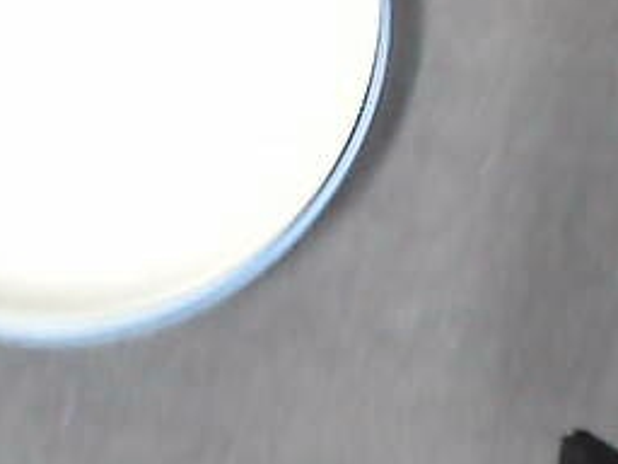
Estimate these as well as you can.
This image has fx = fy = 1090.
> Distance of point (341, 419) relative to the blue plate at (370, 95) in centimeters? Answer in a sentence.
They're about 10.0 centimetres apart.
> Give me the range from the camera to the white plate at (71, 27). Answer in centimeters. Tell me briefly.
Estimated at 37.3 centimetres.
> Please report the distance between the lens and point (121, 15). Answer in centimeters. Tell me briefly.
37.3 centimetres from the camera.
> the depth at the blue plate at (370, 95) in centimeters? Answer in a sentence.
It's roughly 33.6 centimetres from the lens.
> How distant is point (42, 271) from the white plate at (71, 27) in centimeters? Answer in a sentence.
That's roughly 8.7 centimetres.
> I'd like the distance from the camera to point (42, 271). Answer in centimeters. Tell me briefly.
Looks like 34.9 centimetres.
> Give the depth of point (341, 419) relative to the camera. Answer in centimeters. Tell me briefly.
Depth: 33.6 centimetres.
